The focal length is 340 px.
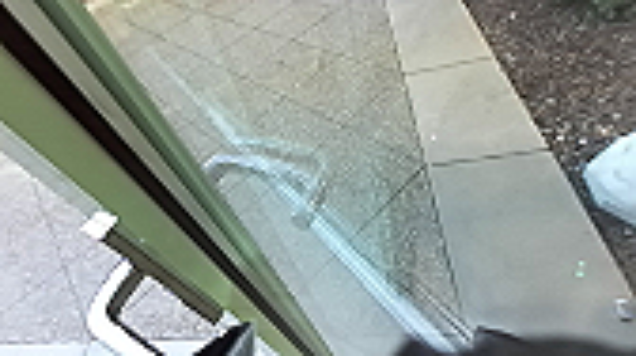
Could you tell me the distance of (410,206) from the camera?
4.208 ft

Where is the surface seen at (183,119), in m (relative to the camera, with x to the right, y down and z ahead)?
(-0.169, -0.075, 0.435)

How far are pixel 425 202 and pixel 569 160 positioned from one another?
54.2 centimetres

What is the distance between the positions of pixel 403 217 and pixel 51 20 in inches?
46.69

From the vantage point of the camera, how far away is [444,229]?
1.21m

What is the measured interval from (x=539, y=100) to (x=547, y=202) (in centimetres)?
52.5

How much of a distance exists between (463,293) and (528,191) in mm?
449

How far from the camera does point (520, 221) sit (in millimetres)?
1147

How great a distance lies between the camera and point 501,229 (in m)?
1.15

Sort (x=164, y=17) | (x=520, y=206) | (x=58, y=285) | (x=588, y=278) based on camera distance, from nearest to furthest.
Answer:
(x=164, y=17) < (x=588, y=278) < (x=520, y=206) < (x=58, y=285)

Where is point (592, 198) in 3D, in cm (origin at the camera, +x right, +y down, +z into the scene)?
(91.1, 6.9, 112.6)

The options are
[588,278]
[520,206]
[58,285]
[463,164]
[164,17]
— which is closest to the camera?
[164,17]

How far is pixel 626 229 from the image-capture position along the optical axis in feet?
3.38

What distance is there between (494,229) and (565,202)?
251 millimetres

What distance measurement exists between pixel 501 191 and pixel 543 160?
205mm

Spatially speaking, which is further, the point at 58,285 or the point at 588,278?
the point at 58,285

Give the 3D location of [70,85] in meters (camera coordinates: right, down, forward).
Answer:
(-0.143, -0.054, 0.199)

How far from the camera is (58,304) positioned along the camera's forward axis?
1.54 meters

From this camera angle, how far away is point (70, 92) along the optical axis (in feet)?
0.66

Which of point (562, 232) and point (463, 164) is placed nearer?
point (562, 232)

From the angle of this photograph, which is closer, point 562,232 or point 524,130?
point 562,232

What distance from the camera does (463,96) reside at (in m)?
1.55

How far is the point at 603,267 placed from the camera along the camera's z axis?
1.01m
